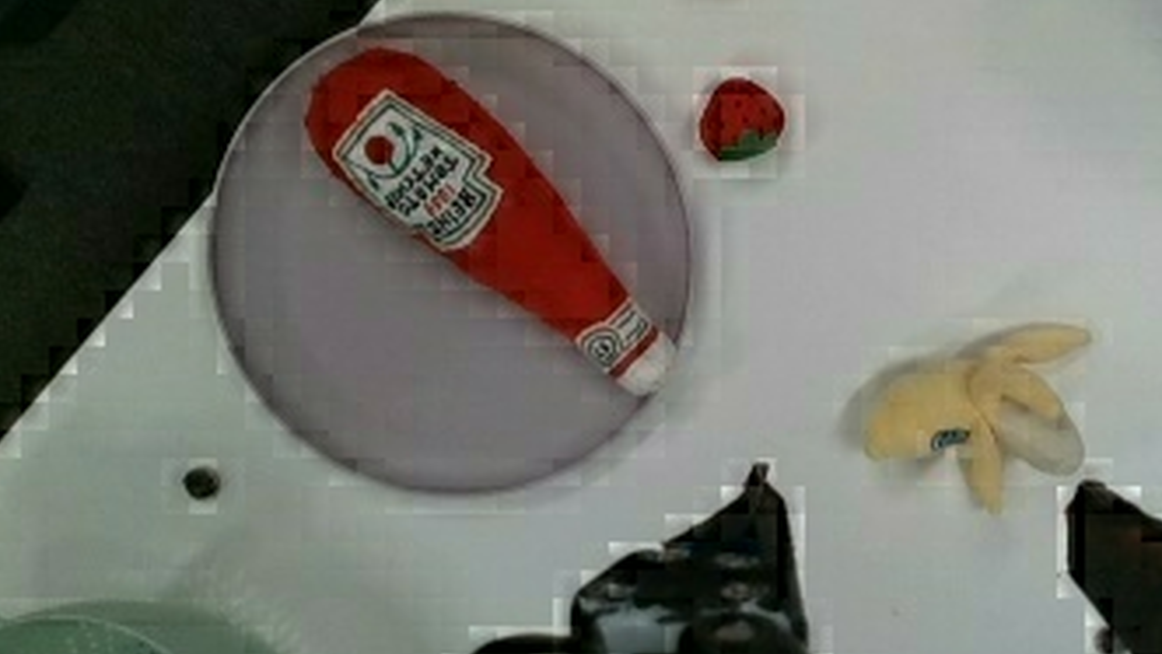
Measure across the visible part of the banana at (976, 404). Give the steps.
True size ≈ 7.8 cm
Edges: (958, 351), (1004, 487)
Size in pixels = √((1004 - 958)² + (487 - 351)²) = 144 px
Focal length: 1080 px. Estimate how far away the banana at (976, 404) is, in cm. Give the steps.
Depth = focal length · true size / size in pixels = 1080 · 7.8 / 144 = 58.5 cm
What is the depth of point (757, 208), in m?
0.588
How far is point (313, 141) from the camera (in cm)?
53.6
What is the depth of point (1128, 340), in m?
0.593
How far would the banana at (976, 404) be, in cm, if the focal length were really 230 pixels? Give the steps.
Depth = focal length · true size / size in pixels = 230 · 7.8 / 144 = 12.5 cm
